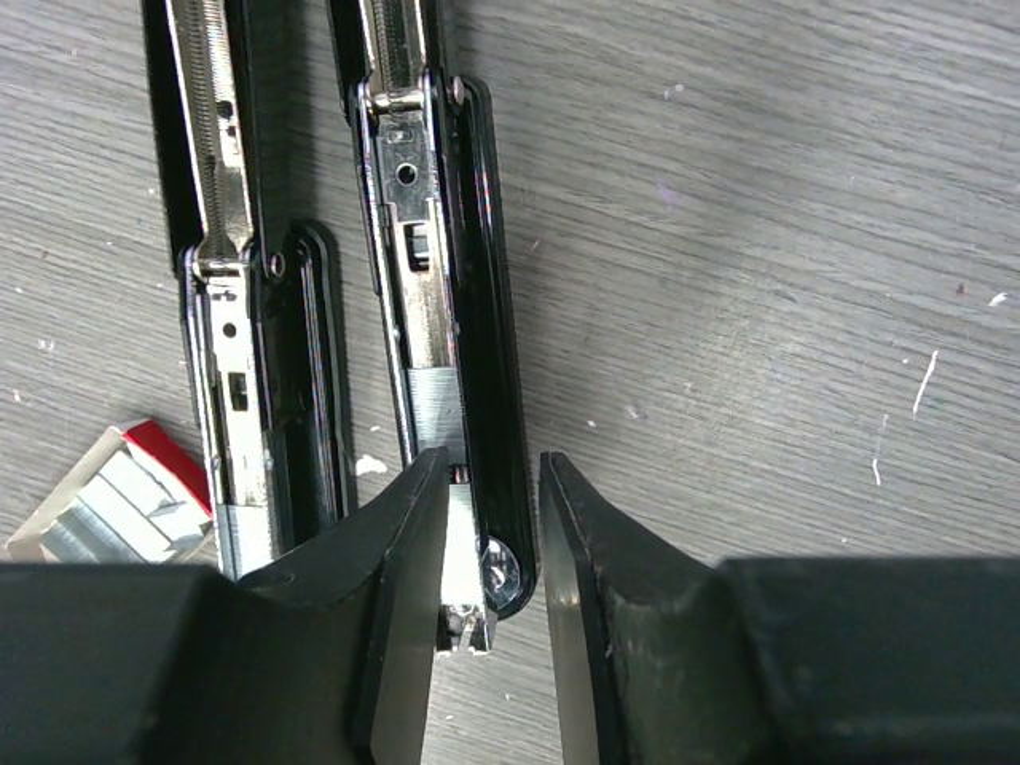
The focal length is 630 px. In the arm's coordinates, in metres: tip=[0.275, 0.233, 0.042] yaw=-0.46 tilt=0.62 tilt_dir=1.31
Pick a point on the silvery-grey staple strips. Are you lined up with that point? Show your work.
Silvery-grey staple strips: pixel (104, 513)
Where the gripper would land if lowered straight down: (497, 452)
Gap right in the picture ≈ -0.130 m
Gap up in the picture ≈ -0.034 m
Picture right, in the arm's axes = (cos(yaw), sin(yaw)) = (cos(-0.46), sin(-0.46)) = (0.896, -0.444)
Picture up, in the arm's axes = (-sin(yaw), cos(yaw)) = (0.444, 0.896)
Move = gap right * picture right + gap up * picture up = -0.130 * (0.896, -0.444) + (-0.034) * (0.444, 0.896) = (-0.132, 0.027) m
Goal = tip + move = (0.275, 0.233) + (-0.132, 0.027) = (0.143, 0.260) m
Distance to move = sqrt((-0.132)^2 + 0.027^2) = 0.135 m
Lined up (within 0.02 m)? 0.135 >= 0.02, so no
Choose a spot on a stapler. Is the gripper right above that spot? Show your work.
Stapler: pixel (434, 271)
Where the gripper would land if lowered straight down: (497, 452)
Gap right in the picture ≈ -0.012 m
Gap up in the picture ≈ 0.045 m
Picture right, in the arm's axes = (cos(yaw), sin(yaw)) = (cos(-0.46), sin(-0.46)) = (0.896, -0.444)
Picture up, in the arm's axes = (-sin(yaw), cos(yaw)) = (0.444, 0.896)
Move = gap right * picture right + gap up * picture up = -0.012 * (0.896, -0.444) + 0.045 * (0.444, 0.896) = (0.009, 0.046) m
Goal = tip + move = (0.275, 0.233) + (0.009, 0.046) = (0.284, 0.279) m
Distance to move = sqrt(0.009^2 + 0.046^2) = 0.047 m
Lined up (within 0.02 m)? 0.047 >= 0.02, so no
